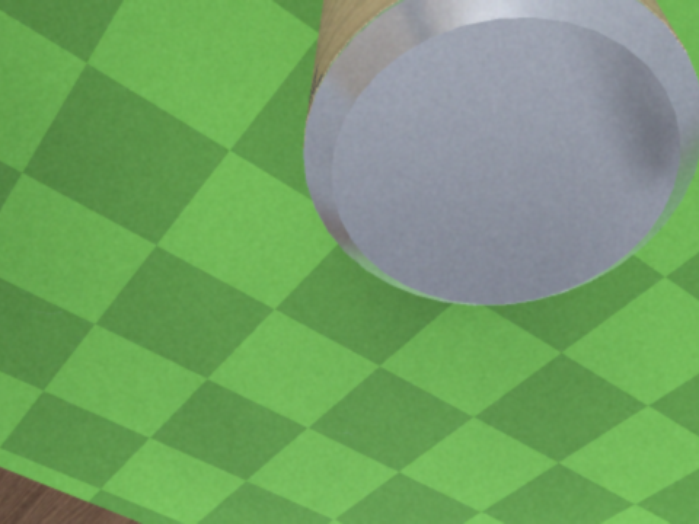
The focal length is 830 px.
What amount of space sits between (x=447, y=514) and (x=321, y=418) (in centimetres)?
9.1

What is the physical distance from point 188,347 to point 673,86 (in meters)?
0.255

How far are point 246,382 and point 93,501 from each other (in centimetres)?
12.1

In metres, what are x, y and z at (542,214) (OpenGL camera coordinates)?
(0.026, 0.006, -0.112)

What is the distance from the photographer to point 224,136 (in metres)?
0.263

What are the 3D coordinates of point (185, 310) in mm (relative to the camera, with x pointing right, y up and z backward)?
(-62, -19, -314)

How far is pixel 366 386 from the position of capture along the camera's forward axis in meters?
0.338

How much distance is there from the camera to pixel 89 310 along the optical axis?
31.5 centimetres

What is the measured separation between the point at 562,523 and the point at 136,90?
0.284 m

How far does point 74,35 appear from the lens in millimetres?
242

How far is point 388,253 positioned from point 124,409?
26.5cm

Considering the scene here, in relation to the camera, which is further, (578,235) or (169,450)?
(169,450)

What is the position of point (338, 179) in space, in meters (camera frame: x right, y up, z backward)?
(-0.001, 0.011, -0.110)

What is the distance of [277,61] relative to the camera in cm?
24.5

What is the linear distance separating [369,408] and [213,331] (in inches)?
2.95

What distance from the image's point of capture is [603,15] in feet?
0.313

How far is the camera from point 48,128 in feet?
0.864

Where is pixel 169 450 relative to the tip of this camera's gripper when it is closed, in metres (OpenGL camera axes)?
(-0.081, -0.063, -0.277)

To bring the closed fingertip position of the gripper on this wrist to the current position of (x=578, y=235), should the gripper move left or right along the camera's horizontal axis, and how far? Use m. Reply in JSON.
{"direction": "right", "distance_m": 0.031}

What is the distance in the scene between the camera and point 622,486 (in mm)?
377

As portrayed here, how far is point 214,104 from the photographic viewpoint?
0.838 ft
